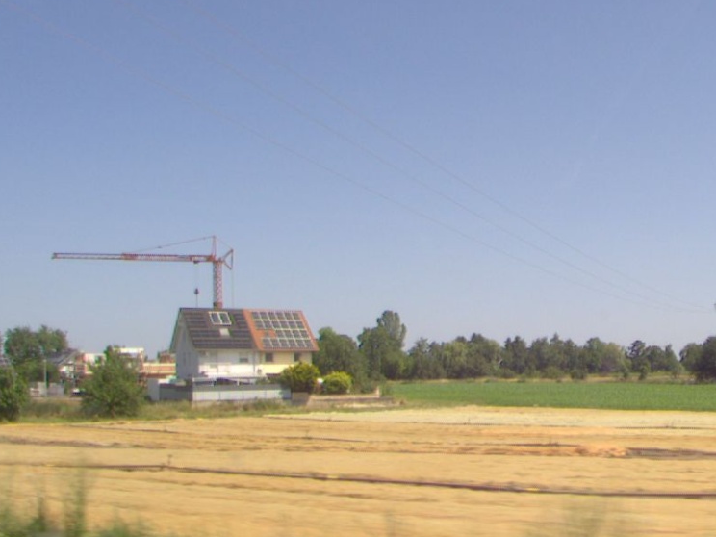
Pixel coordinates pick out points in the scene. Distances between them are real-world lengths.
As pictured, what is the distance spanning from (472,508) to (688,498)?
442 cm

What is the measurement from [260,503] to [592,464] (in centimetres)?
1173

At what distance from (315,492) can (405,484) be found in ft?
7.13

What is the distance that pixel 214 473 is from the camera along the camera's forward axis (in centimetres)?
2468

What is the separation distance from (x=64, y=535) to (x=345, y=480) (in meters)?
10.9

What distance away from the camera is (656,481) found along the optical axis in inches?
796

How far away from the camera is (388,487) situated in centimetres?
2044

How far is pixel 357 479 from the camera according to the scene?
22727 millimetres

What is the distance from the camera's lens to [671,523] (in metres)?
13.6

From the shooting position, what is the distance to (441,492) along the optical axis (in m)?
19.2

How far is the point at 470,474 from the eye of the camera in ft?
73.4

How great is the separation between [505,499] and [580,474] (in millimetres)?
5070

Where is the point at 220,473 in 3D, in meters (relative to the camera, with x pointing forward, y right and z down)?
(24.70, -3.44, 5.06)

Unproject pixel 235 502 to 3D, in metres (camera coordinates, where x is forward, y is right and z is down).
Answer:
(17.88, -2.25, 4.19)

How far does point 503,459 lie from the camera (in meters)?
27.9

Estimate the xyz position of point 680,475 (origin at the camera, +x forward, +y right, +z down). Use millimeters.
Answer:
(20973, 7540, 4623)

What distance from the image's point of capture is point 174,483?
22061mm
